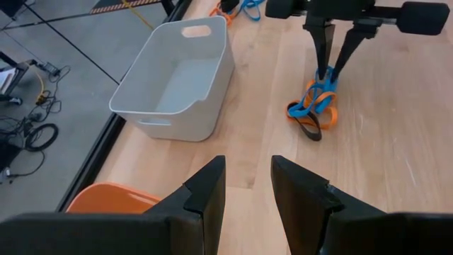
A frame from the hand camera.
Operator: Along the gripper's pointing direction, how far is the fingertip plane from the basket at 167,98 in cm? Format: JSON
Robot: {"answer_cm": 30.9}
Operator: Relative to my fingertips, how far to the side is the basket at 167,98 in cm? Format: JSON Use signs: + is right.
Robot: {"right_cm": -12.1}
